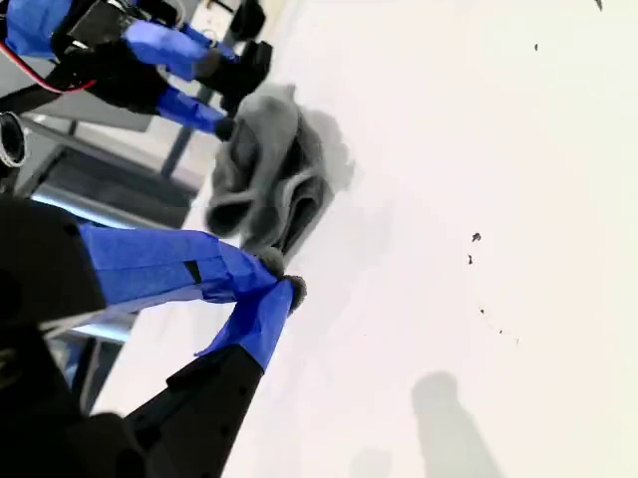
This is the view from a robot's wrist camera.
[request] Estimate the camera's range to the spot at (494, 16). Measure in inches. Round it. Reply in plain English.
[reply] Roughly 9 inches.
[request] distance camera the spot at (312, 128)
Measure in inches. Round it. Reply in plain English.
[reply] Approximately 16 inches.
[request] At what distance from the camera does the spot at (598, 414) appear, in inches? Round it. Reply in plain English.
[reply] I'd estimate 5 inches.
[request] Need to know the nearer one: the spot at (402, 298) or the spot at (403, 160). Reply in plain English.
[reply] The spot at (402, 298) is closer to the camera.
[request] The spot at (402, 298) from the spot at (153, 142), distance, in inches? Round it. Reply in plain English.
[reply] approx 89 inches
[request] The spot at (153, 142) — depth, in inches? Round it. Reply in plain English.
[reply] 88 inches, roughly.
